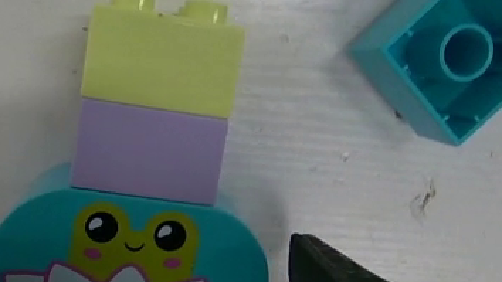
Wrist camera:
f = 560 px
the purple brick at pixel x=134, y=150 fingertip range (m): 0.04
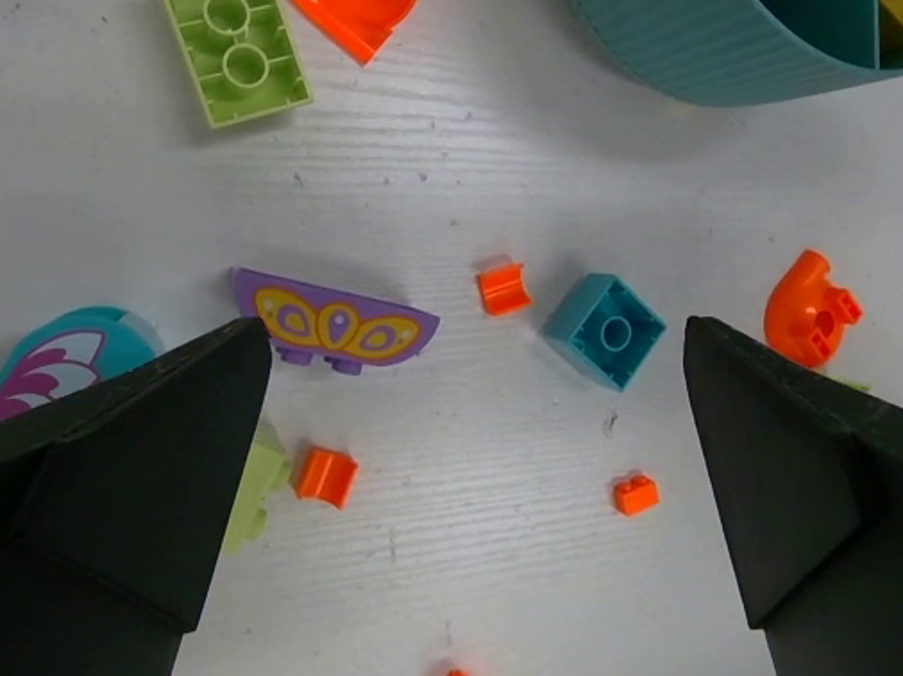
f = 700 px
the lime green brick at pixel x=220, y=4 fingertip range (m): 0.13
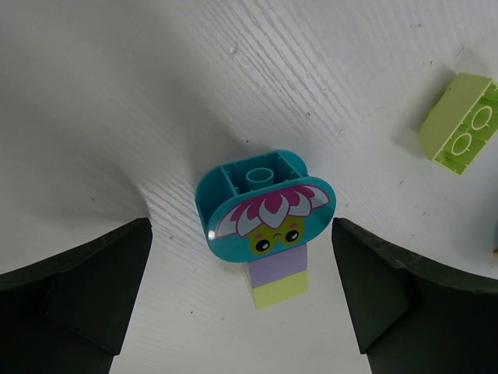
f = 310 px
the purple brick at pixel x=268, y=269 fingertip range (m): 0.03
